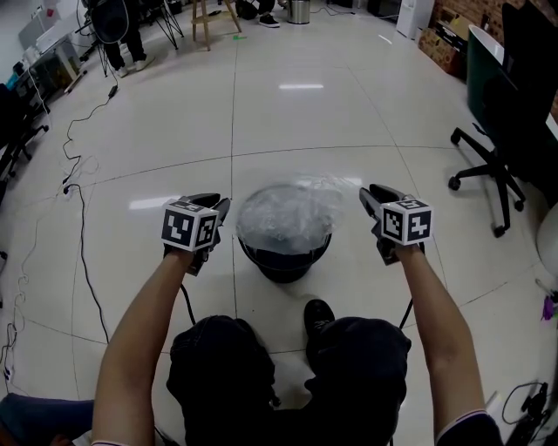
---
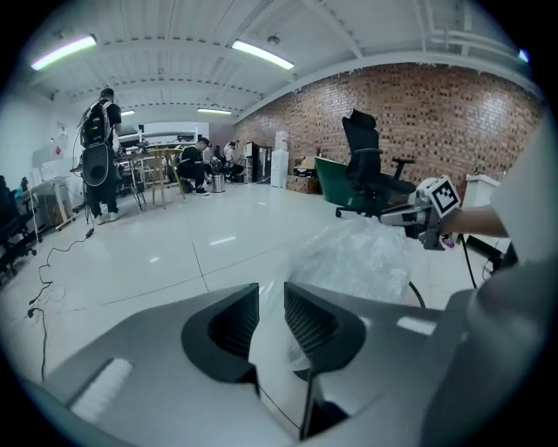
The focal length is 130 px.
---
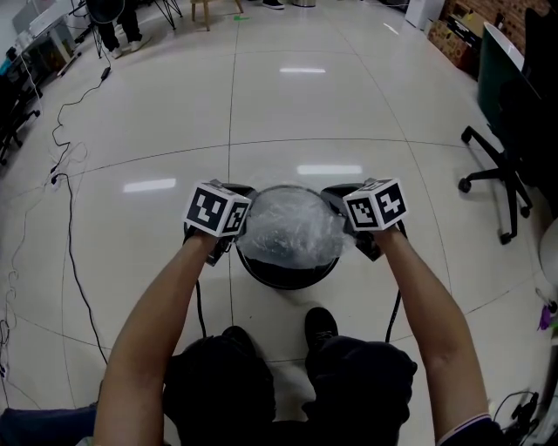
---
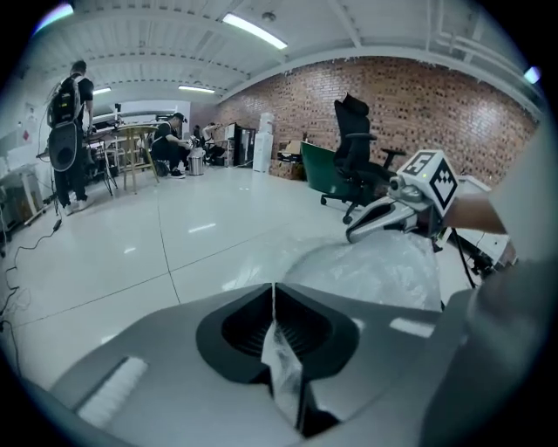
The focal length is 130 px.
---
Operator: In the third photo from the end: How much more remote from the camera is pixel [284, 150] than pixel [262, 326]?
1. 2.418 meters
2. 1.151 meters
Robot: 1
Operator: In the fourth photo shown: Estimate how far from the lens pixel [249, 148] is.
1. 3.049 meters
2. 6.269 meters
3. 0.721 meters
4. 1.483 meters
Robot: 1
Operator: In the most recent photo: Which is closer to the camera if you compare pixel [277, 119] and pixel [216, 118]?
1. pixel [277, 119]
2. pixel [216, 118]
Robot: 1
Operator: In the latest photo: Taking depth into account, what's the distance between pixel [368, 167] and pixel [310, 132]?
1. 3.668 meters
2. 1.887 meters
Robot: 2
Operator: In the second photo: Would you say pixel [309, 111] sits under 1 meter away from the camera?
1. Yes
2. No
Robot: 2
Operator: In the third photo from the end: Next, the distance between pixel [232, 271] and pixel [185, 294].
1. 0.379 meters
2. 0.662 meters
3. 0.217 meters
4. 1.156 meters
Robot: 3
